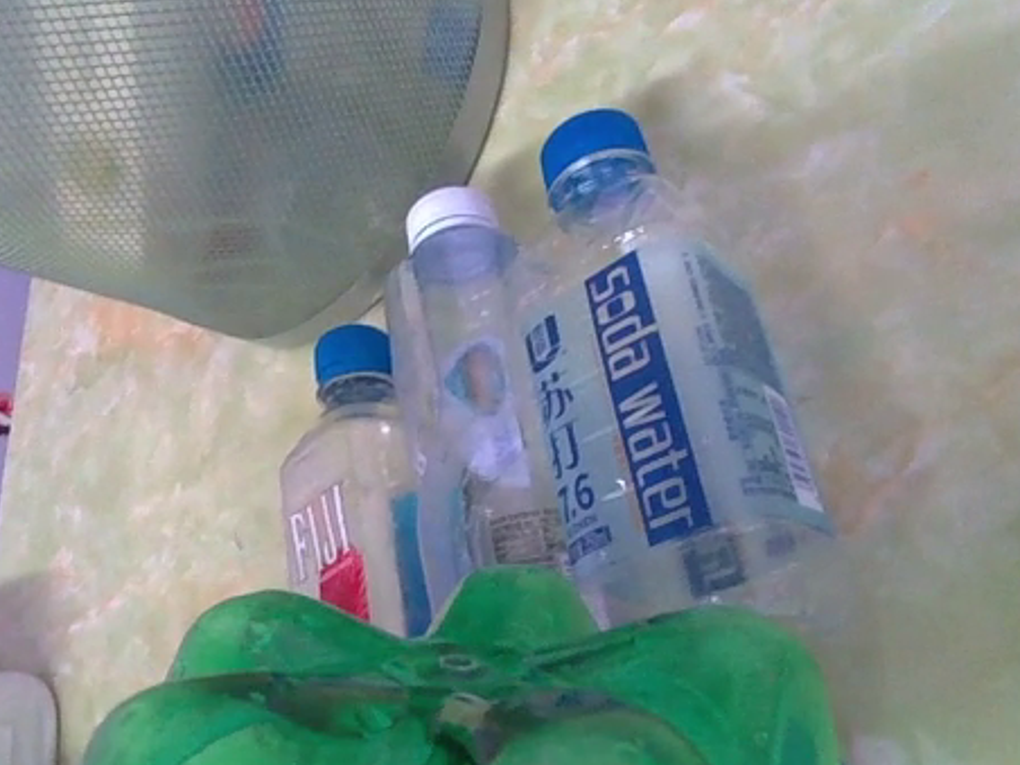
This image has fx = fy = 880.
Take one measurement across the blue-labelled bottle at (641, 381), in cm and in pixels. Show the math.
Actual span ≈ 6.0 cm
Edge pixels: (538, 405), (769, 353)
Span in pixels = √((769 − 538)² + (405 − 353)²) = 237 px
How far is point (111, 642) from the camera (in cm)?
48.1
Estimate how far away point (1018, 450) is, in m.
0.205
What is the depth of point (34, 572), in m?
0.564
